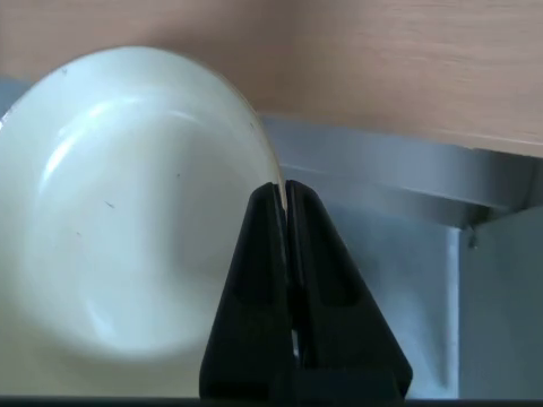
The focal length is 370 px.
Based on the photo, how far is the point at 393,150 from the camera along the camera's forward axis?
578 mm

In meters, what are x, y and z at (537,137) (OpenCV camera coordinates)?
(0.128, -0.032, 0.182)

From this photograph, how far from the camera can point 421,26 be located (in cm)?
20.8

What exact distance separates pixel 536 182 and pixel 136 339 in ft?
1.733

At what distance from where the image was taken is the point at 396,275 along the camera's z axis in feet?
3.024

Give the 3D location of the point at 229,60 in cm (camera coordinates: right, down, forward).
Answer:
(-2.7, -9.1, 23.3)

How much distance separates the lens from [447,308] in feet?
2.894

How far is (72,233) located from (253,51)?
0.150 m

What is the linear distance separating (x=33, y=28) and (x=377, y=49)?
268 mm

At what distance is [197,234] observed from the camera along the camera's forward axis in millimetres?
162

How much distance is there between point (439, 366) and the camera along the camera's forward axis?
2.879ft

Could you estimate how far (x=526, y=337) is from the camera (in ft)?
1.381

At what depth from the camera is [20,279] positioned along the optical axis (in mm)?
165

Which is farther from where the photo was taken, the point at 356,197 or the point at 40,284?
the point at 356,197

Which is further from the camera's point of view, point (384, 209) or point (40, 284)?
point (384, 209)

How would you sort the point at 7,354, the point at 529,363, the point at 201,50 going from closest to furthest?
the point at 7,354
the point at 201,50
the point at 529,363

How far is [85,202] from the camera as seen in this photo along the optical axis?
6.85 inches

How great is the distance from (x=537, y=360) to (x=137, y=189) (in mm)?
437

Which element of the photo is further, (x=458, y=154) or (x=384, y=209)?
(x=384, y=209)

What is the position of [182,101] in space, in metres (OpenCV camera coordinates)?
(-0.039, -0.045, 0.159)

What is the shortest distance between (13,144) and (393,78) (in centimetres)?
19.4

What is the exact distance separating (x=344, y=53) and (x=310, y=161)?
0.397m

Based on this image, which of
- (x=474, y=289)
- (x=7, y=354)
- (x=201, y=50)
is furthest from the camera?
(x=474, y=289)
